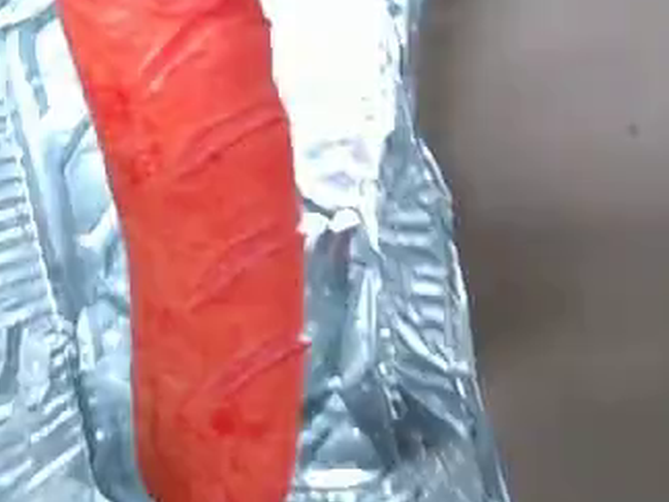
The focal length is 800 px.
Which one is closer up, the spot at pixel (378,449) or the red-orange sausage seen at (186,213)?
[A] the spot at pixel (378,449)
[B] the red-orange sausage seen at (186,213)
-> B
